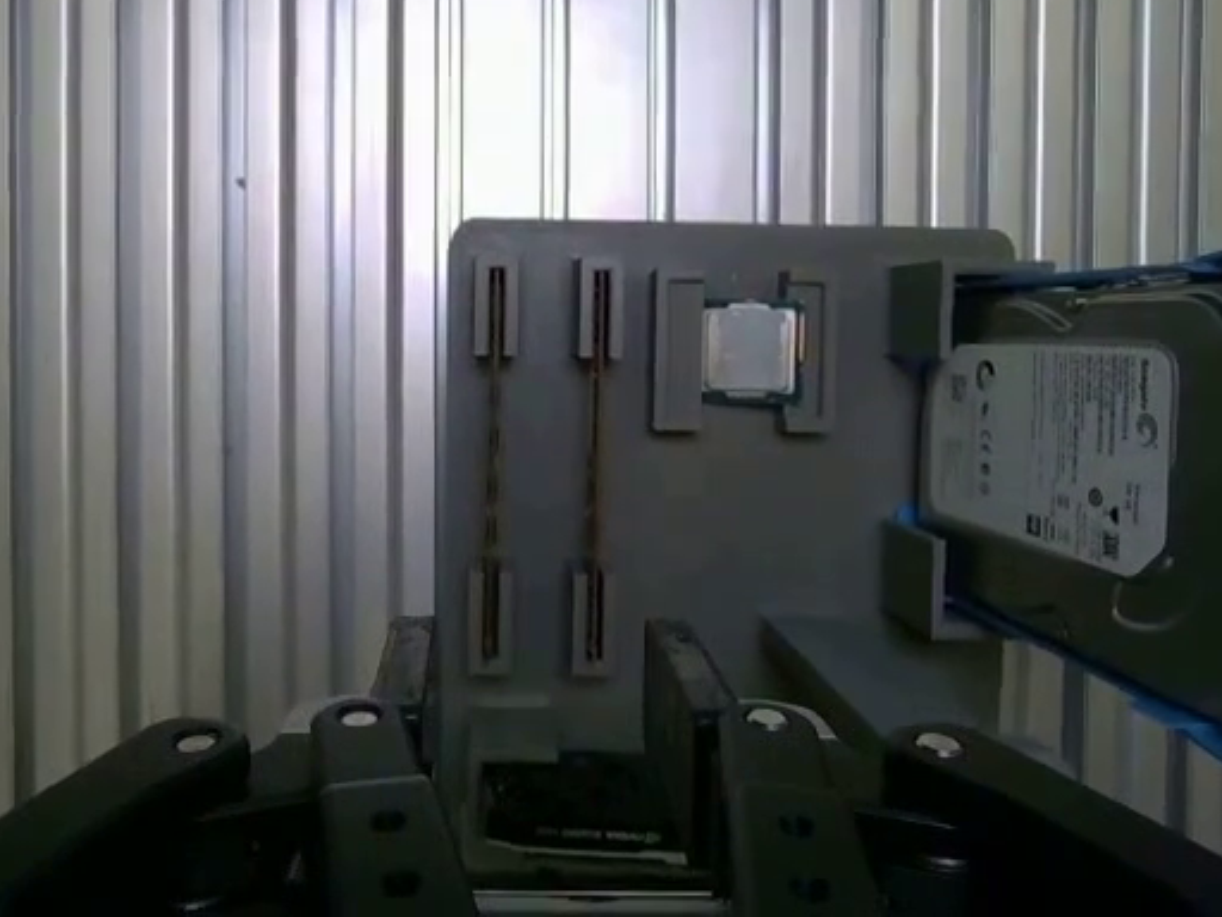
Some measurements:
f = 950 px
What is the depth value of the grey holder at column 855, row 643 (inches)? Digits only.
12.5
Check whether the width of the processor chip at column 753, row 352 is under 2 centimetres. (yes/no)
No
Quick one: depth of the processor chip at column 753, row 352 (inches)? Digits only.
13.1
